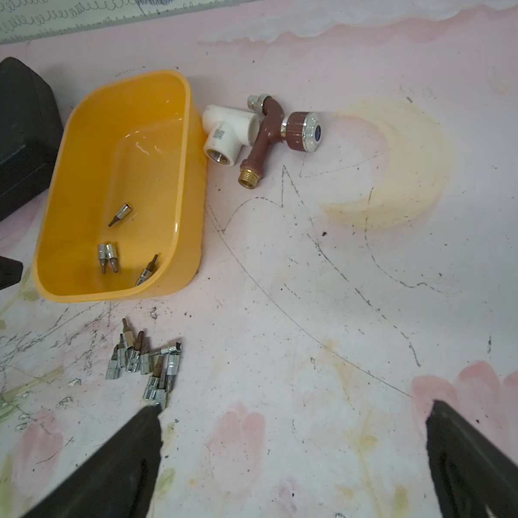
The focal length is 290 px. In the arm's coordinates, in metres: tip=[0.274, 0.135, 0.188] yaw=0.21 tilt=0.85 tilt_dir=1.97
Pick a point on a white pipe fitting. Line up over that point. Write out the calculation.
White pipe fitting: at (232, 126)
Spot straight below the gripper: (333, 391)
Gap right in the picture ≈ -0.097 m
Gap up in the picture ≈ 0.254 m
Picture right, in the arm's axes = (cos(yaw), sin(yaw)) = (cos(0.21), sin(0.21)) = (0.978, 0.208)
Picture up, in the arm's axes = (-sin(yaw), cos(yaw)) = (-0.208, 0.978)
Move = gap right × picture right + gap up × picture up = -0.097 × (0.978, 0.208) + 0.254 × (-0.208, 0.978) = (-0.148, 0.228) m
Target = tip + move = (0.274, 0.135) + (-0.148, 0.228) = (0.126, 0.363) m
Length of the move = √((-0.148)² + 0.228²) = 0.272 m
Lined up before moving (within 0.02 m)? 0.272 ≥ 0.02, so no
